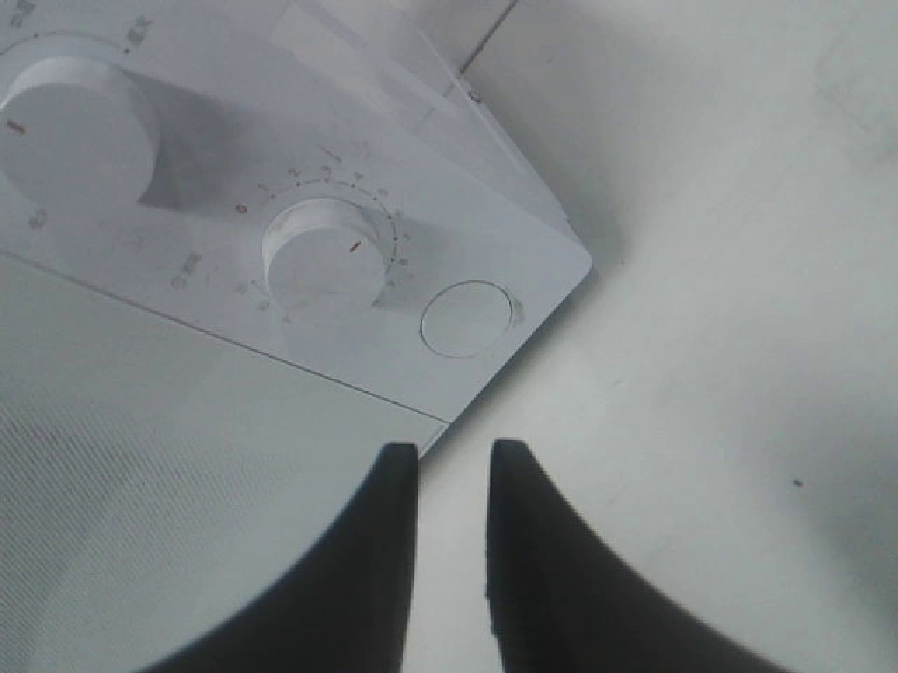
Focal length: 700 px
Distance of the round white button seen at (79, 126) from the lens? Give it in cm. Estimated at 17.6 centimeters.
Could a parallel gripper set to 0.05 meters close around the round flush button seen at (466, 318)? yes
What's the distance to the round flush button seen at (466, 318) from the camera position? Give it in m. Around 0.260 meters.
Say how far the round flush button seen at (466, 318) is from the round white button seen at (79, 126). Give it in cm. 13.8 centimeters
